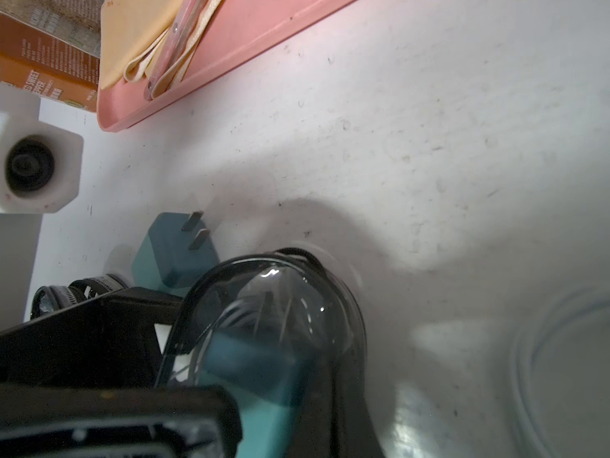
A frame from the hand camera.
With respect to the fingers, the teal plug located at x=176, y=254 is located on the left.
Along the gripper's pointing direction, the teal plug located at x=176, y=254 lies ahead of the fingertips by 6.1cm.
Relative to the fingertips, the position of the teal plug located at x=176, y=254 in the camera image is higher.
